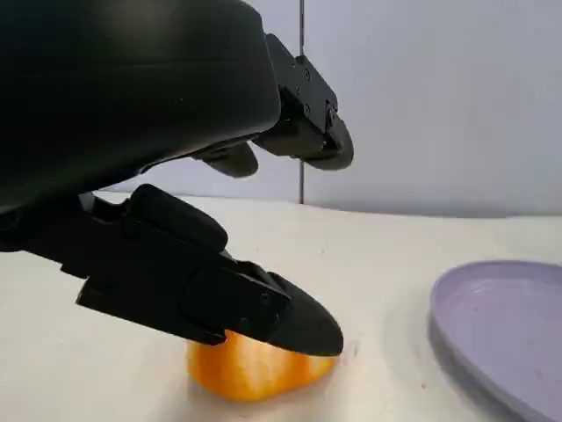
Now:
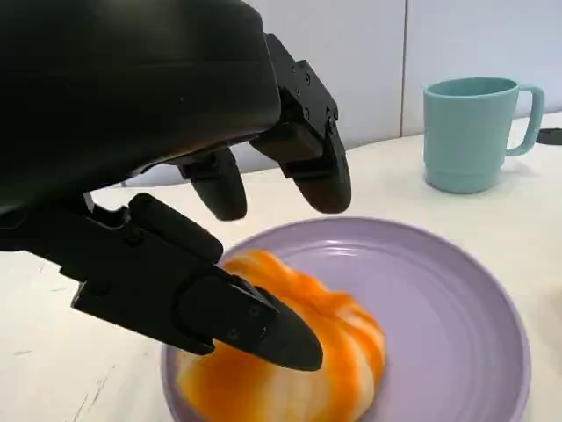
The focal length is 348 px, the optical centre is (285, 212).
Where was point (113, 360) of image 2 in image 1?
[365, 336]
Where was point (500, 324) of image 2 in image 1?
out of view
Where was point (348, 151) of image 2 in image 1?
[521, 218]
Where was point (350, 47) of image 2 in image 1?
[549, 126]
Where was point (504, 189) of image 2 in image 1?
out of view
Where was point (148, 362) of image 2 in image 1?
[398, 345]
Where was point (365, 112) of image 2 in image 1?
[545, 185]
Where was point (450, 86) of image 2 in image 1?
out of view
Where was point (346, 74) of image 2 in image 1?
[537, 149]
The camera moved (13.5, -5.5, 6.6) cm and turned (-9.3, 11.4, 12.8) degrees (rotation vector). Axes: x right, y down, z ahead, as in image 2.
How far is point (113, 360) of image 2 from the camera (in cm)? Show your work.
Match in image 1: (365, 336)
Lens distortion: small
Without the rotation = (365, 336) rotated by (9.3, -11.4, -12.8) degrees = (311, 261)
Shift in x = 311 − 113 = 198 px
Pixels from centre = 311 − 285 = 26 px
Depth = (focal length × move right − pixels from centre × move ahead) ÷ shift = (348 × 13.5 − 26 × 6.6) ÷ 198 = (4698 − 171.6) ÷ 198 = 4526.4 ÷ 198 = 22.9 cm
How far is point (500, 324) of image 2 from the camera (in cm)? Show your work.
Match in image 1: out of view, so can't triangulate
Depth by eye ≈ 18.7 cm
